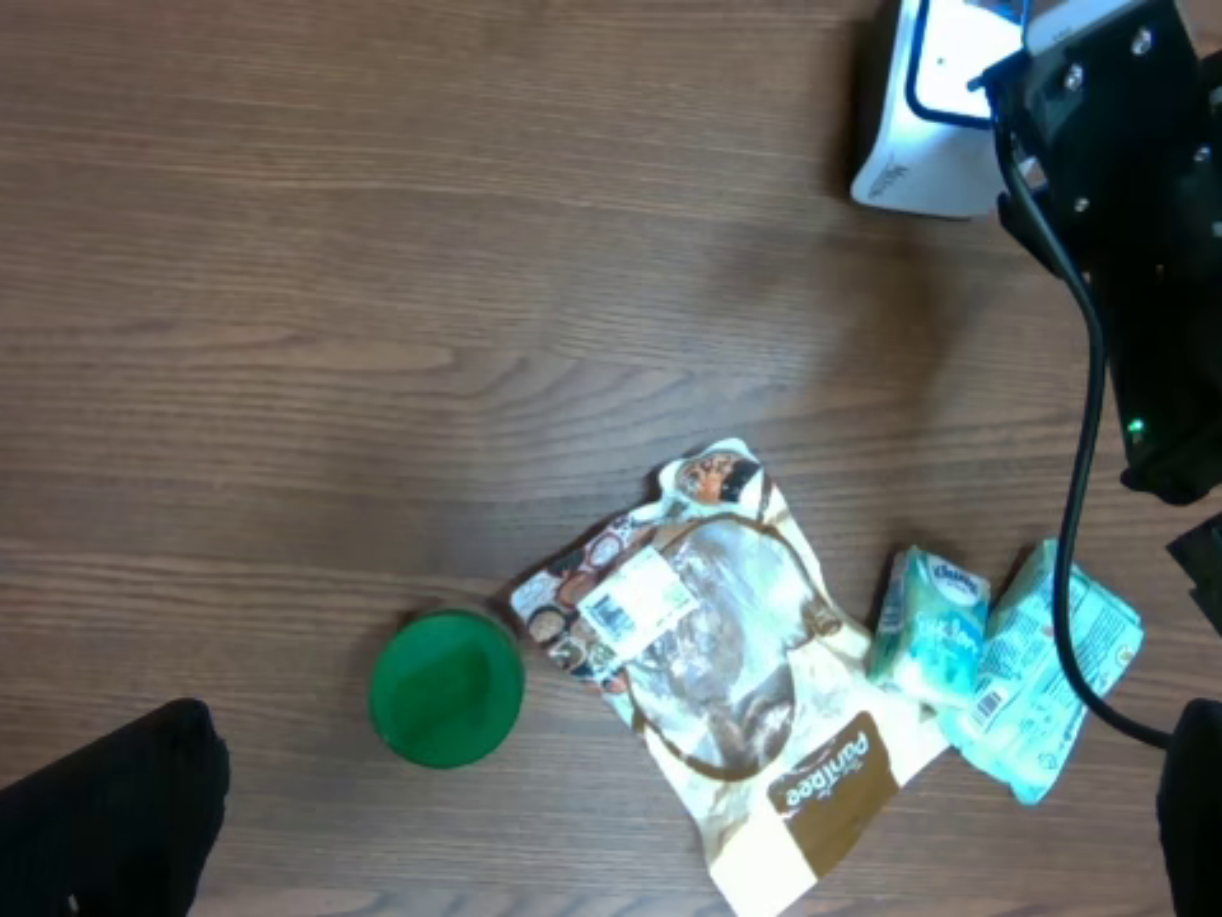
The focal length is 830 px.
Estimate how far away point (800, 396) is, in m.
0.47
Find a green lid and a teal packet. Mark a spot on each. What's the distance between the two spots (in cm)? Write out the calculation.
Green lid: pixel (446, 683), depth ≈ 35.7 cm
Teal packet: pixel (933, 612), depth ≈ 43.2 cm
Offset across the image ≈ 23.7 cm
Depth offset = 43.2 - 35.7 = 7.5 cm
Straight-line distance = sqrt(offset across the image^2 + depth offset^2) = sqrt(23.7^2 + 7.5^2) = 24.9 cm
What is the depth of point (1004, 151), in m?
0.29
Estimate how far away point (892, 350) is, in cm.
48.4
